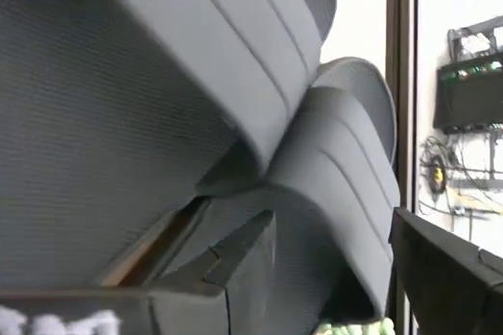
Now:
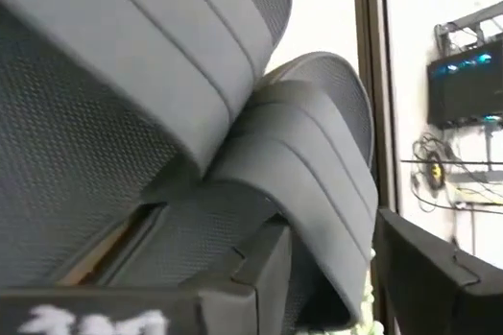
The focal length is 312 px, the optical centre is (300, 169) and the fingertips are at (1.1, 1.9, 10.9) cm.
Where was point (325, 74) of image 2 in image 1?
[357, 80]
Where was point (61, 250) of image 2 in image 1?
[113, 248]
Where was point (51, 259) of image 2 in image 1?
[103, 258]
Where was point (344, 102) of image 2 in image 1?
[372, 108]
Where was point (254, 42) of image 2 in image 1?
[308, 47]
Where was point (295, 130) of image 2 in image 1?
[332, 137]
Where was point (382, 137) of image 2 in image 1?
[404, 141]
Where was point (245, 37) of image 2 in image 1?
[301, 42]
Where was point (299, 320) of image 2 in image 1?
[322, 313]
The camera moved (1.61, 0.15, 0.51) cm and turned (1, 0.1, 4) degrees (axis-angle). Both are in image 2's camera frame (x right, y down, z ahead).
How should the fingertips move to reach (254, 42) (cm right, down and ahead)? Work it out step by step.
In image 1: (308, 47)
Lens distortion: small
Corrected for the turn = (308, 47) rotated by (-1, -0.1, -4) degrees = (299, 53)
Parallax in x = 299 - 254 = 45 px
Pixels from centre = 299 - 300 = -1 px
Depth = (focal length * move right - pixels from centre * move ahead) / parallax = (312 * 1.61 - (-1) * 0.51) / 45 = (502.32 - (-0.51)) / 45 = 502.83 / 45 = 11.2 cm
Right of the camera = (x - centre x) * depth / focal length = (254 - 300) * 11.2 / 312 = -1.7 cm
Down from the camera = (y - centre y) * depth / focal length = (42 - 169) * 11.2 / 312 = -4.6 cm
Offset = (right, down, depth) - fingertips = (-1.7, -4.6, 11.2) - (1.1, 1.9, 10.9) = (-2.8, -6.5, 0.3) cm
Between the fingers? no
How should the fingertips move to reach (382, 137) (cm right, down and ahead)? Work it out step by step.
In image 1: (404, 141)
Lens distortion: small
Corrected for the turn = (404, 141) rotated by (-1, -0.1, -4) degrees = (401, 139)
Parallax in x = 401 - 382 = 19 px
Pixels from centre = 401 - 300 = 101 px
Depth = (focal length * move right - pixels from centre * move ahead) / parallax = (312 * 1.61 - 101 * 0.51) / 19 = (502.32 - 51.51) / 19 = 450.81 / 19 = 23.7 cm
Right of the camera = (x - centre x) * depth / focal length = (382 - 300) * 23.7 / 312 = 6.2 cm
Down from the camera = (y - centre y) * depth / focal length = (137 - 169) * 23.7 / 312 = -2.4 cm
Offset = (right, down, depth) - fingertips = (6.2, -2.4, 23.7) - (1.1, 1.9, 10.9) = (5.1, -4.3, 12.8) cm
Between the fingers? no
